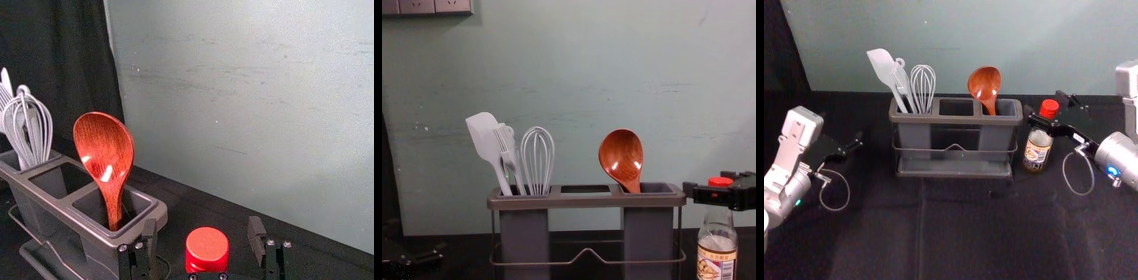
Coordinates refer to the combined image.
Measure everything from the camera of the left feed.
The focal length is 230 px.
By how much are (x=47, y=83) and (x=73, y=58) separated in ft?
0.403

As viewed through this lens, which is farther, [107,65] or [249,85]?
[107,65]

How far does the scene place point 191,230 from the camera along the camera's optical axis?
1.271ft

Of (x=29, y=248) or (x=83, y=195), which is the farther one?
(x=29, y=248)

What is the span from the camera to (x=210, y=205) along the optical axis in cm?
44.1

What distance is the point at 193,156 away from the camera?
850 millimetres

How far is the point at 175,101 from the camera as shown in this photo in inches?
31.59

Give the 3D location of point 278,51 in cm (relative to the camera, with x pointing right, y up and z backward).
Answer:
(23.2, 22.5, -57.6)

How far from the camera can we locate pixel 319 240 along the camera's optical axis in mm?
362

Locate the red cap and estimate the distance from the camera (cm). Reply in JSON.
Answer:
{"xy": [207, 250], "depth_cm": 14.9}

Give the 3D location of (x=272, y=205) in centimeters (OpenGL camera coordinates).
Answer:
(27.9, -21.3, -74.9)

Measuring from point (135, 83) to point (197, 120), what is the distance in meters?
0.288

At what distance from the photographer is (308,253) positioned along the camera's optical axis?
1.109 ft

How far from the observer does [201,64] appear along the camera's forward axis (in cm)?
70.1

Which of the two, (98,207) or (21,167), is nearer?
(98,207)

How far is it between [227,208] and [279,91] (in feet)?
1.178

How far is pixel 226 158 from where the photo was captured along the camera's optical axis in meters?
0.777

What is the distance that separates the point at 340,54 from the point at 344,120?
0.155 metres
